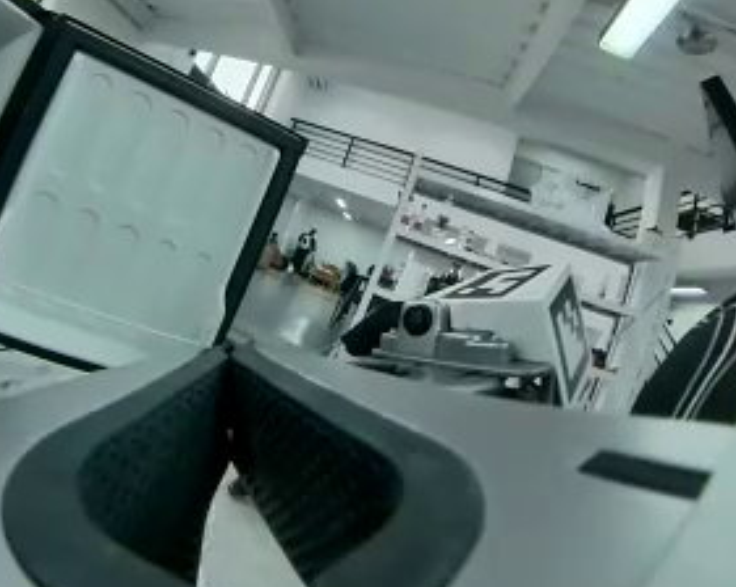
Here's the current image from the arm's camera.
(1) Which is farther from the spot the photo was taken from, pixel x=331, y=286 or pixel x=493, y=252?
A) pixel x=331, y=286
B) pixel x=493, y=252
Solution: A)
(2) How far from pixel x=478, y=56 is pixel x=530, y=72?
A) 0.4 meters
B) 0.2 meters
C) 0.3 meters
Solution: A)
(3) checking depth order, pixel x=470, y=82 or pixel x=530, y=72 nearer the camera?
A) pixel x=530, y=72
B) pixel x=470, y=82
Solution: A)
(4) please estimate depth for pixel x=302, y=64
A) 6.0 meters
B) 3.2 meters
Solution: B)
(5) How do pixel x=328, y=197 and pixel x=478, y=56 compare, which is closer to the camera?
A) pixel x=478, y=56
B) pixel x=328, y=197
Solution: A)
